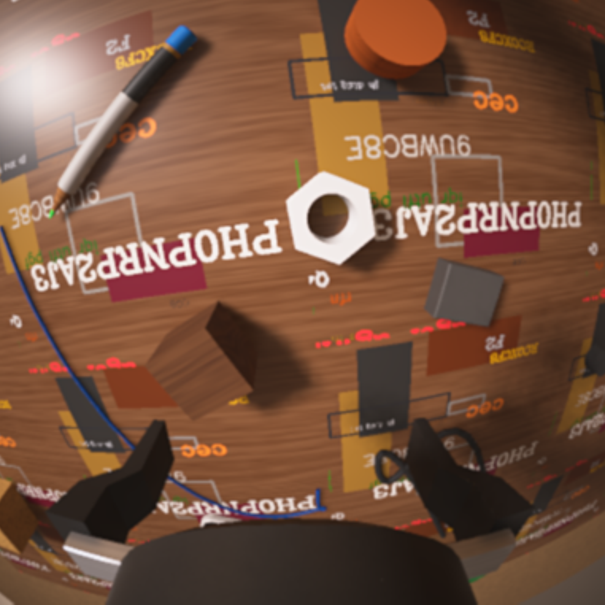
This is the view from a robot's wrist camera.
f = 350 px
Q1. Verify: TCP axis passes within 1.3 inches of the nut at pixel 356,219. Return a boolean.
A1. False

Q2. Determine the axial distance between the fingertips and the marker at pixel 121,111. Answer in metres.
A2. Around 0.080 metres

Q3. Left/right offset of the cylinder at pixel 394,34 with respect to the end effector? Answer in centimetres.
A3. Right: 5.0 centimetres

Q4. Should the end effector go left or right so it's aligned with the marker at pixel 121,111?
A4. Left

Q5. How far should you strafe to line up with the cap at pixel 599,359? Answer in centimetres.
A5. Right: 25.4 centimetres

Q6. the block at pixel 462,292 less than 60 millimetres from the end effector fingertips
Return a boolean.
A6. False

